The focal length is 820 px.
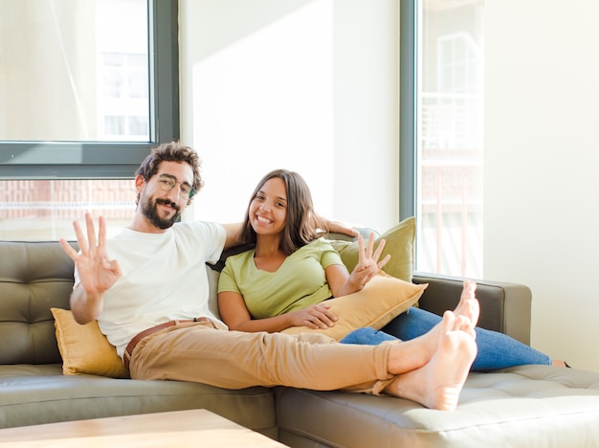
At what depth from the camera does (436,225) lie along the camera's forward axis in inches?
160

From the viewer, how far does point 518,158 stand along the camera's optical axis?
10.8ft

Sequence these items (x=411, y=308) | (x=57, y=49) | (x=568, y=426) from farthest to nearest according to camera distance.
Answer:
(x=57, y=49) > (x=411, y=308) > (x=568, y=426)

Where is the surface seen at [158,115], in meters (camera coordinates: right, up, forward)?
(-0.66, 0.51, 3.86)

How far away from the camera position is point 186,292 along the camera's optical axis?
277cm

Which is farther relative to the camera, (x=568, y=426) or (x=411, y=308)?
(x=411, y=308)

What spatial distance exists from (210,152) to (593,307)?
1818 millimetres

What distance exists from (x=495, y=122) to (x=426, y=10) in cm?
99

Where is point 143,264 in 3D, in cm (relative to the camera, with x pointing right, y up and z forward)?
(-51, -13, 271)

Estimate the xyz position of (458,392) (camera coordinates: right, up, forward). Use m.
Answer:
(0.37, -0.40, 1.94)

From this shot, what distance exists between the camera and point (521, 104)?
3283mm

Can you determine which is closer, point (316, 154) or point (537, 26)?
point (537, 26)

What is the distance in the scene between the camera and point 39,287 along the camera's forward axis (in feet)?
9.03

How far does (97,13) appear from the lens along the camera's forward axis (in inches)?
148

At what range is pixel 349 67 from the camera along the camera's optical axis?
415 centimetres

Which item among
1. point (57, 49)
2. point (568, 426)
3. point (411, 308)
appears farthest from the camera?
point (57, 49)

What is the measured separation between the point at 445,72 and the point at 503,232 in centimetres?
100

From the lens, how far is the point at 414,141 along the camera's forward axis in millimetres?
4246

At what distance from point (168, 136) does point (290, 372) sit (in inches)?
76.5

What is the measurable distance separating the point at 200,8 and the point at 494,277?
1778 millimetres

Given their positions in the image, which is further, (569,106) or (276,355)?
(569,106)

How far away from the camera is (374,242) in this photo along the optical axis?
3.00 meters

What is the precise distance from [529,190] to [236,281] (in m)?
1.23
